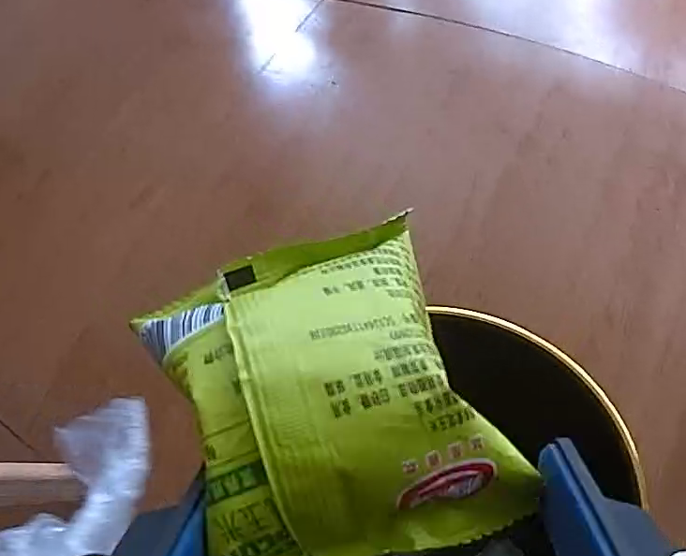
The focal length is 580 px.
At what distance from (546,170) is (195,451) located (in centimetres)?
50.9

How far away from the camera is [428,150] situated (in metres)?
0.688

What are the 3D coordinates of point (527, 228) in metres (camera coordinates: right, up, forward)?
(0.203, 0.056, 0.613)

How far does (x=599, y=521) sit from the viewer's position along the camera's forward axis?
0.077 metres

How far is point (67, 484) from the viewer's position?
50.5cm

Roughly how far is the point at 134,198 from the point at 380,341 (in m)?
0.723

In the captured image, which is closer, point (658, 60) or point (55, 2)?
point (658, 60)

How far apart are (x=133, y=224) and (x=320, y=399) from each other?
697mm

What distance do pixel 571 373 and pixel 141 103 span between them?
78.7 cm

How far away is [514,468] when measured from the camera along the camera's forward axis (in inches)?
3.75

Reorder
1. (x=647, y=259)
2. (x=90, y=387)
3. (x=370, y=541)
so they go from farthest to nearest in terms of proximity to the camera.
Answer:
(x=90, y=387), (x=647, y=259), (x=370, y=541)

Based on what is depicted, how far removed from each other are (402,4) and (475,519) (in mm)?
889

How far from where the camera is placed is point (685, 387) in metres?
0.497

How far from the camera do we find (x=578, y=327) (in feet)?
1.806

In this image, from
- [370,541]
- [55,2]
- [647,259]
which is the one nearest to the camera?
[370,541]

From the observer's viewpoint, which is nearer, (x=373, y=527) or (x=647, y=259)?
(x=373, y=527)

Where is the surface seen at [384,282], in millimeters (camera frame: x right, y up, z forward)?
(8, -1, 110)

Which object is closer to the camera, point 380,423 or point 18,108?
point 380,423

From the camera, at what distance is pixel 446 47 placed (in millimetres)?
773

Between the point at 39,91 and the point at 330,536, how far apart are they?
43.45 inches

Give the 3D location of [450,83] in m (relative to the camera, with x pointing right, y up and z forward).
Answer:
(0.141, 0.264, 0.737)

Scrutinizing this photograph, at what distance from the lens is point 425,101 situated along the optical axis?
2.388 feet

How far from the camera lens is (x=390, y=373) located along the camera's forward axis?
0.324 ft
